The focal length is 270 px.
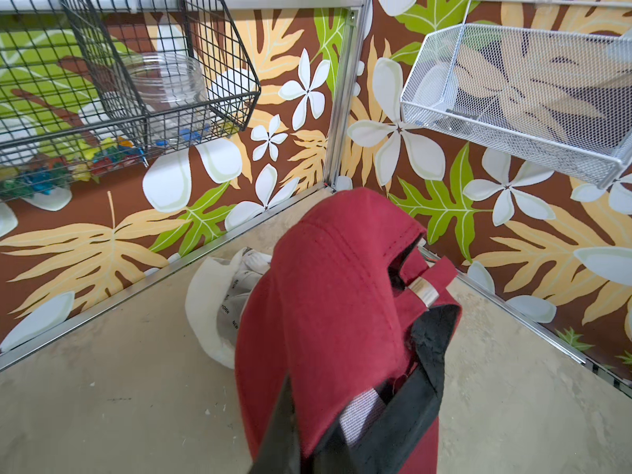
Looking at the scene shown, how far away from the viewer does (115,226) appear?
41.1cm

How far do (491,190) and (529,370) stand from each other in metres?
0.292

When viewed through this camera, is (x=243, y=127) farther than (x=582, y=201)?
No

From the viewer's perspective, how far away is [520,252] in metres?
0.525

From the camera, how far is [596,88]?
14.30 inches

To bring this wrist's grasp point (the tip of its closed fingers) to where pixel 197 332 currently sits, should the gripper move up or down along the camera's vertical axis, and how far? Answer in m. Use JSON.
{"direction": "down", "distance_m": 0.075}

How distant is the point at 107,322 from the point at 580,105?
0.762 m

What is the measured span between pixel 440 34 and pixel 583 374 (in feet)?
1.817

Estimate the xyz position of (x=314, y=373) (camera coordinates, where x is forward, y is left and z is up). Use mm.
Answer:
(70, 1, -34)

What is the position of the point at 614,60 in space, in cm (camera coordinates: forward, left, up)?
(34.1, -37.0, 20.6)

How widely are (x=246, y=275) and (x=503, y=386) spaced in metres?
0.440

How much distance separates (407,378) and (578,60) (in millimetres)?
450

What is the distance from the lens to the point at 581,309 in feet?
1.627

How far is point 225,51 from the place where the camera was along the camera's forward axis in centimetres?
38.9

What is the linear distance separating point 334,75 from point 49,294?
2.126 feet

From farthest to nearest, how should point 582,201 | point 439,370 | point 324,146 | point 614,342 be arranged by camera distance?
point 324,146 > point 614,342 > point 582,201 > point 439,370

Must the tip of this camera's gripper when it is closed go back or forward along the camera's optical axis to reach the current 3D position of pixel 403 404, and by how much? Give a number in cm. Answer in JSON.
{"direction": "forward", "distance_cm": 10.9}

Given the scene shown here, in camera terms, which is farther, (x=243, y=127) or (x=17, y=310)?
(x=17, y=310)

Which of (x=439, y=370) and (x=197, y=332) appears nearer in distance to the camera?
(x=439, y=370)

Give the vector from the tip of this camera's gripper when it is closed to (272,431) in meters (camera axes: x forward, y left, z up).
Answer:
(-0.029, 0.007, 0.004)

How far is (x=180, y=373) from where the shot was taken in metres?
0.378

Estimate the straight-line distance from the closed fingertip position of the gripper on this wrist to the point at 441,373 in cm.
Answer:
16.2

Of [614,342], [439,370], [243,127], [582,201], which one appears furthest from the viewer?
[614,342]

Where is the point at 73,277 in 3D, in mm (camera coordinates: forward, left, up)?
(402, 381, -59)

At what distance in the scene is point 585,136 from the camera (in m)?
0.390

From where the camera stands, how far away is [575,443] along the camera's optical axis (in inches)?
15.14

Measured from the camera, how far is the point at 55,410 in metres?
0.331
